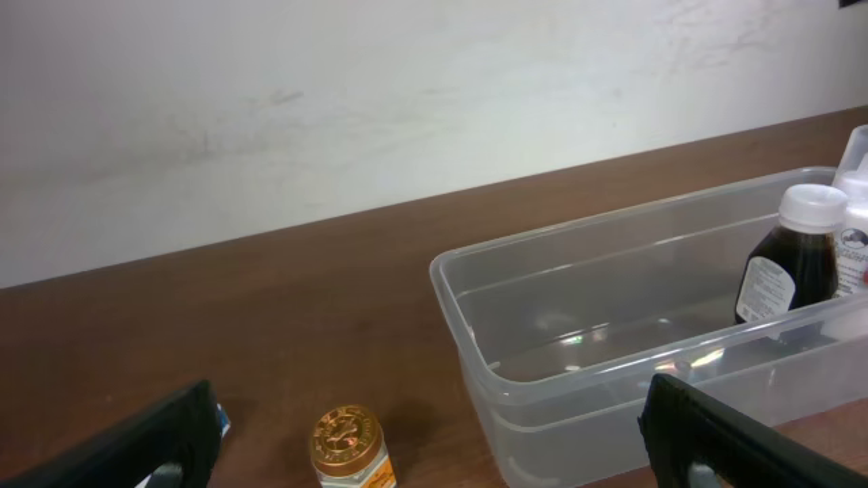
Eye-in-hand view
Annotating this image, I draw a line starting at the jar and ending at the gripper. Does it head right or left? right
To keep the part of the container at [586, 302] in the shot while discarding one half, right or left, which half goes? left
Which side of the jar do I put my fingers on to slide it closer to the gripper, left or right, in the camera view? left
